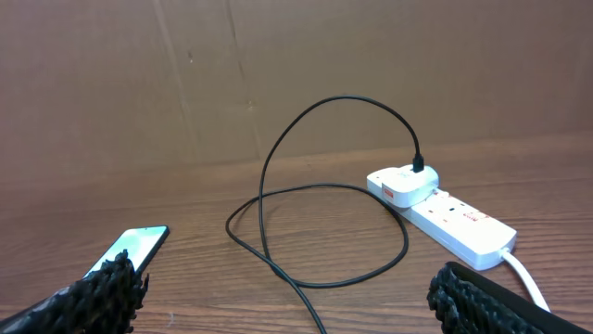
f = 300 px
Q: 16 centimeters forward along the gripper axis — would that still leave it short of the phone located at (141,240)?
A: Yes.
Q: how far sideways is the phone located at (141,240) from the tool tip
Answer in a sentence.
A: The lateral move that lines the hand up with the phone located at (141,240) is 22 centimeters left.
